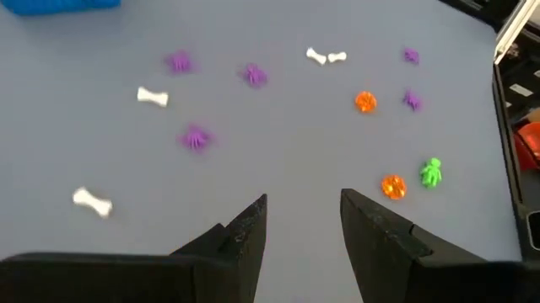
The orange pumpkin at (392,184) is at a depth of 269 mm.
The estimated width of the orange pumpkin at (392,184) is 25 mm.
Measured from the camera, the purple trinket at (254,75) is 287 mm away.
